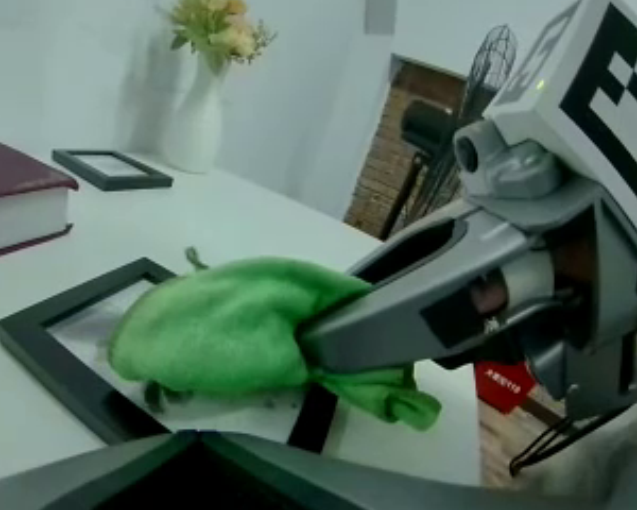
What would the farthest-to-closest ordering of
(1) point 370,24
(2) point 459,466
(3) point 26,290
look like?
(1) point 370,24, (2) point 459,466, (3) point 26,290

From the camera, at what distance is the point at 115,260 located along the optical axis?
20.3cm

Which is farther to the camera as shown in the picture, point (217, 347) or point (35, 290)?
point (35, 290)

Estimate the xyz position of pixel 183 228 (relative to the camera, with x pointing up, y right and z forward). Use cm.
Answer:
(2.9, -13.4, 30.6)

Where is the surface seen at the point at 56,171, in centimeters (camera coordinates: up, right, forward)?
(7.5, -20.1, 19.4)

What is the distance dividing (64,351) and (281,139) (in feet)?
3.896

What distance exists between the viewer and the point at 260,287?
13.4cm

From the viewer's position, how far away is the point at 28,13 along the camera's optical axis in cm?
25.3

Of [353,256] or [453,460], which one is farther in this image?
[353,256]

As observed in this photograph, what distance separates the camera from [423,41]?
5.234ft

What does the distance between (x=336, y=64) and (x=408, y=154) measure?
26.40 inches

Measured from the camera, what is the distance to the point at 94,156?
39.5 centimetres

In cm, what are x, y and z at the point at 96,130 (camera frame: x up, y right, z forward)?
(22.6, -35.6, 43.8)

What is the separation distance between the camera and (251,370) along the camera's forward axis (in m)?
0.117

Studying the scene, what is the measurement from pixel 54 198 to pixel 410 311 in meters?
0.238

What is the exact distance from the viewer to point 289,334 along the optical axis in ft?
0.455

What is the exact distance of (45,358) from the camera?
0.317 feet

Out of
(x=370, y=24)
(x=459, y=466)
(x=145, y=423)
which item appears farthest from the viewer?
(x=370, y=24)

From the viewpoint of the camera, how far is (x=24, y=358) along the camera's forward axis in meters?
0.093

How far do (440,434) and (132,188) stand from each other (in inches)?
15.68

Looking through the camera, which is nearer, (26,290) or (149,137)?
(26,290)

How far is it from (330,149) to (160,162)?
4.514 ft

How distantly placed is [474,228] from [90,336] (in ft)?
0.602
